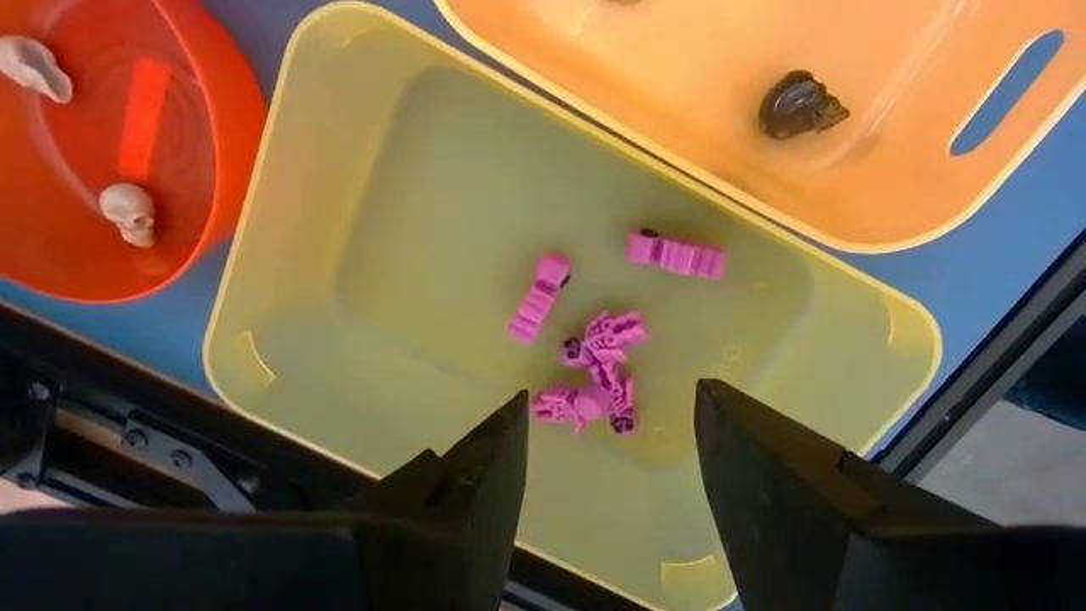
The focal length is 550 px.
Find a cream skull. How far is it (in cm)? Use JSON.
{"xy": [126, 202], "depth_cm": 20.7}
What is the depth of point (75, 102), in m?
0.207
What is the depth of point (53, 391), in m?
0.236
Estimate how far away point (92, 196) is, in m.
0.218
